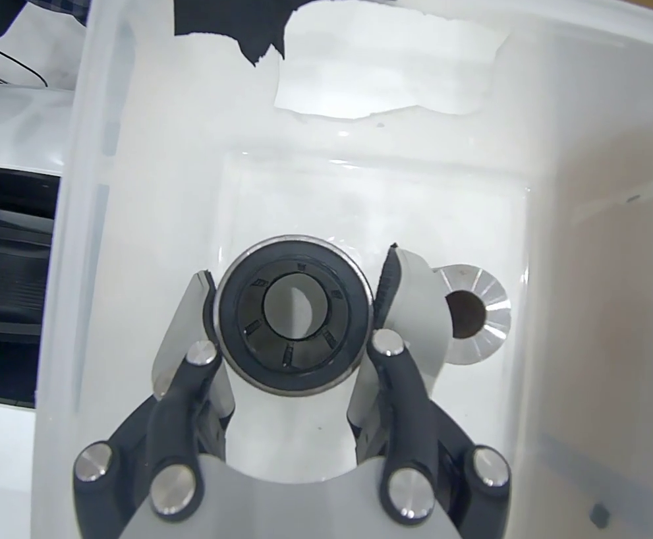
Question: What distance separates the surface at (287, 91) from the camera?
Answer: 118 mm.

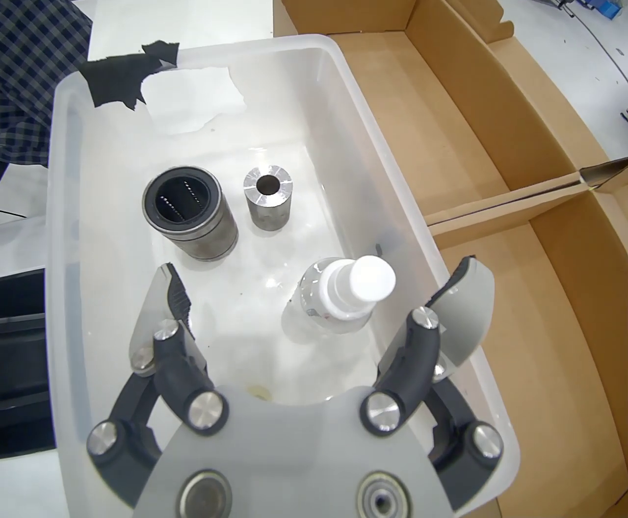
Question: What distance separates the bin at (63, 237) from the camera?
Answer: 118 mm.

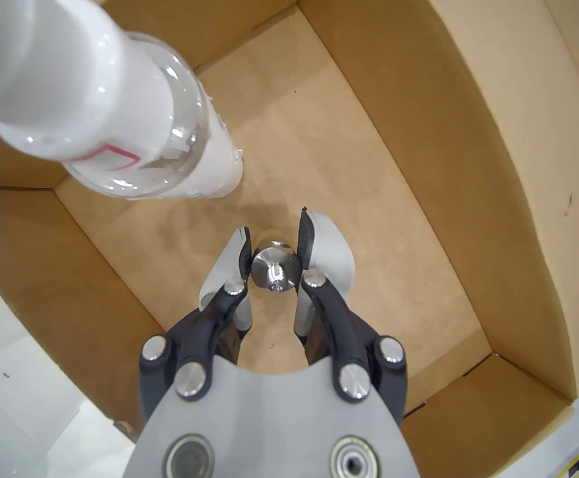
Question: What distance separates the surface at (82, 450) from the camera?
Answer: 170 mm.

